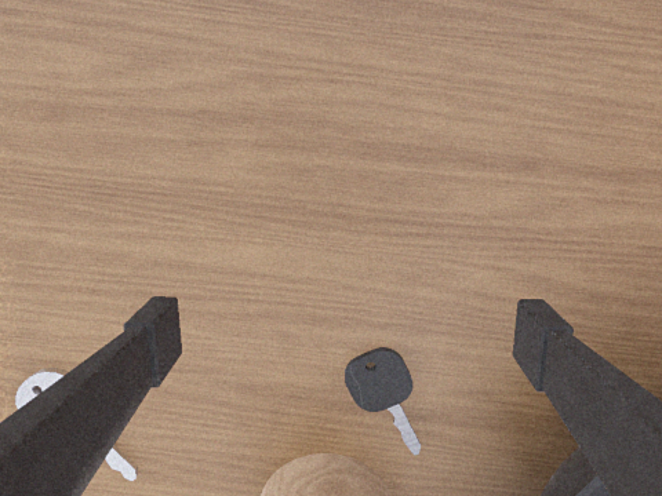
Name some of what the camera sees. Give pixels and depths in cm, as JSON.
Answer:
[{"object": "key", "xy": [382, 387], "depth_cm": 18.1}]

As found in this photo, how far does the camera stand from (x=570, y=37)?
14.5 centimetres

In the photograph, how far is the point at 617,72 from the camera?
148mm

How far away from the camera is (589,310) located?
17.2cm

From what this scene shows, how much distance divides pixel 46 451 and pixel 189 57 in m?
0.124

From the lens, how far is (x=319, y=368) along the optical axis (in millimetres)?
182

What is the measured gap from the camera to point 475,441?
19.0cm

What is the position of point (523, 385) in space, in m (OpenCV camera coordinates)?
(0.075, 0.053, 0.182)

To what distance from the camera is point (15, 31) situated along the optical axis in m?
0.148

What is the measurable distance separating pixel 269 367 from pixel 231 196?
6.9 cm

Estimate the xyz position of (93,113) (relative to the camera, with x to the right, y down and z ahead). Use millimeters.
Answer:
(-81, -46, 156)

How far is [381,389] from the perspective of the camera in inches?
7.12

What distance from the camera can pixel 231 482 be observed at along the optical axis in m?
0.199
